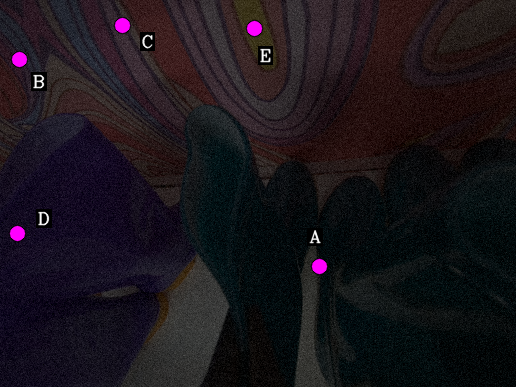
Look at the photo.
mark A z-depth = 30.8 centimeters
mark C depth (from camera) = 21.4 centimeters
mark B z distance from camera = 24.5 centimeters
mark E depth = 21.8 centimeters
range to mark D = 13.9 centimeters
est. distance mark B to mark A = 45.2 centimeters
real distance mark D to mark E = 25.3 centimeters
